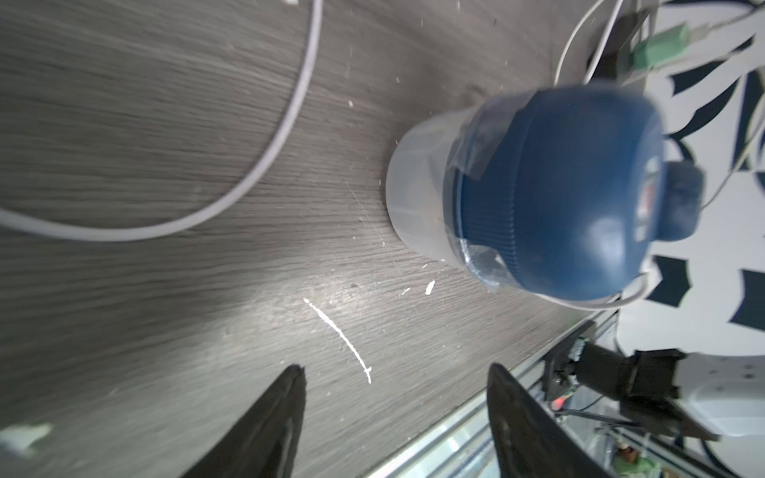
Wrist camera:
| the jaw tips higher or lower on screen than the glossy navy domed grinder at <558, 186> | lower |
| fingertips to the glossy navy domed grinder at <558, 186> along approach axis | 24 mm |
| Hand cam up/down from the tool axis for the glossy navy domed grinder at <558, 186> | up |
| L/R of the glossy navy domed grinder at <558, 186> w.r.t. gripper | right |
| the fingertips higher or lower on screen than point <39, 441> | higher |
